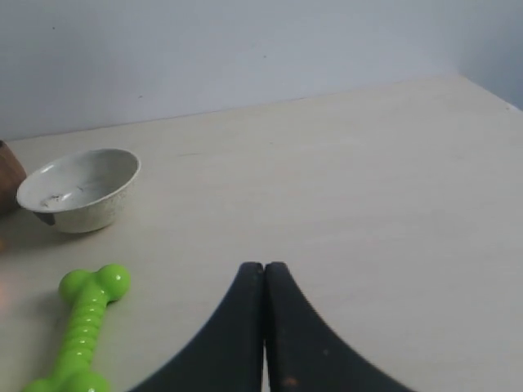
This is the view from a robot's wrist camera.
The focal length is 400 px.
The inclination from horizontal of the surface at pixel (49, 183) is 69°.
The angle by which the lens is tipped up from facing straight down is 55°.
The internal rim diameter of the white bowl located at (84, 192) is 122 mm.
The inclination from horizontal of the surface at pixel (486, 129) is 0°.
